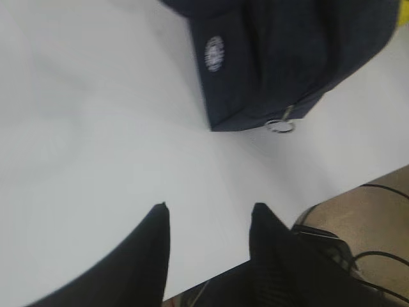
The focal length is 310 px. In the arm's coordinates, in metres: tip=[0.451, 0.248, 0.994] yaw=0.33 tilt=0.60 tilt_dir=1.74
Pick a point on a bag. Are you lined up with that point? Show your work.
Bag: pixel (288, 51)
Going straight down, the gripper lands at: (183, 222)
Gap right in the picture ≈ 0.071 m
Gap up in the picture ≈ 0.131 m
Picture right, in the arm's axes = (cos(yaw), sin(yaw)) = (cos(0.33), sin(0.33)) = (0.946, 0.324)
Picture up, in the arm's axes = (-sin(yaw), cos(yaw)) = (-0.324, 0.946)
Move = gap right × picture right + gap up × picture up = 0.071 × (0.946, 0.324) + 0.131 × (-0.324, 0.946) = (0.025, 0.147) m
New position = tip + move = (0.451, 0.248) + (0.025, 0.147) = (0.476, 0.395) m
Length of the move = √(0.025² + 0.147²) = 0.149 m
Lined up (within 0.02 m)? 0.149 ≥ 0.02, so no
